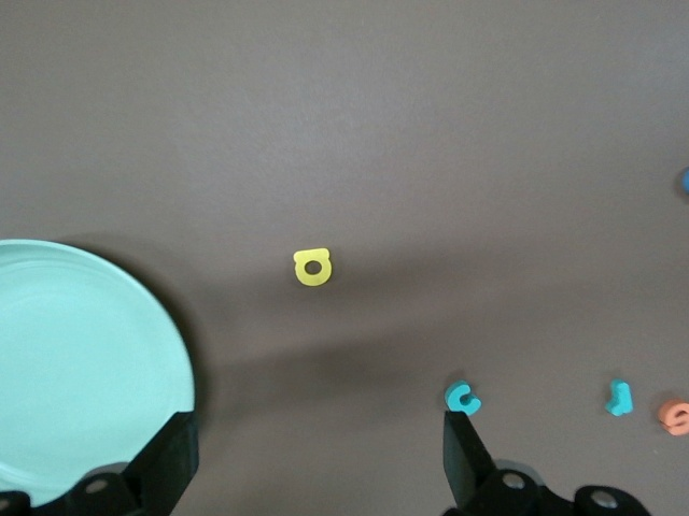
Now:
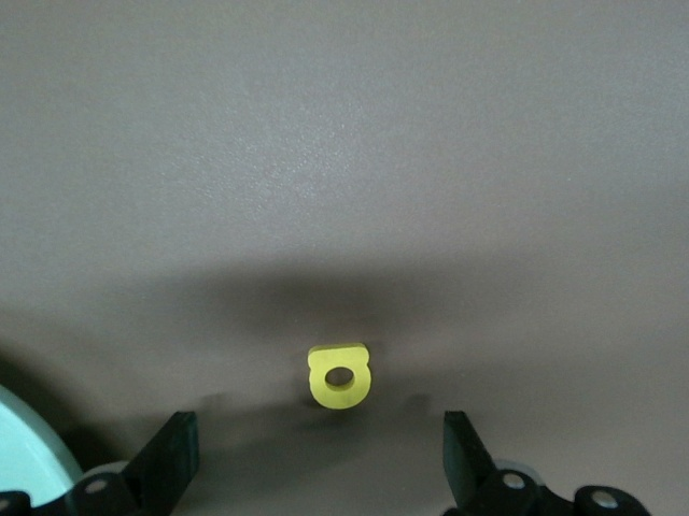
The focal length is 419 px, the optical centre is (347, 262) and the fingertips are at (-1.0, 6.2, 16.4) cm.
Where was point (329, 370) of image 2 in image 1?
[307, 262]
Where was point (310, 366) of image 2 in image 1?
[295, 260]
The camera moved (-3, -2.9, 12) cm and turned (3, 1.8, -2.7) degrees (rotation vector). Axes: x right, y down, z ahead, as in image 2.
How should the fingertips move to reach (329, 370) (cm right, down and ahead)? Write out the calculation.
Same point in image 1: (307, 262)
Lens distortion: small
With the camera's turn undone = (307, 262) rotated by (-3, -1.8, 2.7) degrees = (293, 282)
Disparity in y = 282 - 370 = -88 px
Pixels from centre = 282 - 262 = 20 px
Depth = (focal length · move down - pixels from centre · move ahead) / disparity = (419 · (-2.9) - 20 · 12) / (-88) = (-1215.1 - 240) / (-88) = -1455.1 / (-88) = 16.5 cm
Right of the camera = (x - centre x) · depth / focal length = (329 - 347) · 16.5 / 419 = -0.7 cm
Down from the camera = (y - centre y) · depth / focal length = (370 - 262) · 16.5 / 419 = 4.3 cm
From the fingertips = (right, down, depth) - fingertips = (-0.7, 4.3, 16.5) - (-1.0, 6.2, 16.4) = (0.3, -1.9, 0.1) cm
Is that point where the fingertips would close? no
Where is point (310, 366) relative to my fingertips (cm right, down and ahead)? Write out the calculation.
Same point in image 1: (295, 260)
Lens distortion: small
With the camera's turn undone = (295, 260) rotated by (-3, -1.8, 2.7) degrees = (281, 279)
Disparity in y = 279 - 366 = -87 px
Pixels from centre = 279 - 262 = 17 px
Depth = (focal length · move down - pixels from centre · move ahead) / disparity = (419 · (-2.9) - 17 · 12) / (-87) = (-1215.1 - 204) / (-87) = -1419.1 / (-87) = 16.3 cm
Right of the camera = (x - centre x) · depth / focal length = (310 - 347) · 16.3 / 419 = -1.4 cm
Down from the camera = (y - centre y) · depth / focal length = (366 - 262) · 16.3 / 419 = 4.0 cm
From the fingertips = (right, down, depth) - fingertips = (-1.4, 4.0, 16.3) - (-1.0, 6.2, 16.4) = (-0.4, -2.2, -0.1) cm
Is that point where the fingertips would close? no
